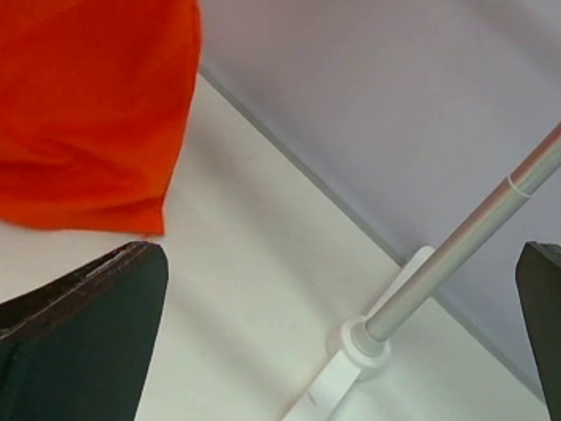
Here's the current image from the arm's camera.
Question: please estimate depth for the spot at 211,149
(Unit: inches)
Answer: About 27.0 inches

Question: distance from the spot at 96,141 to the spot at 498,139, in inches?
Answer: About 15.5 inches

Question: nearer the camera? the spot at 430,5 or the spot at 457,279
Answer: The spot at 430,5

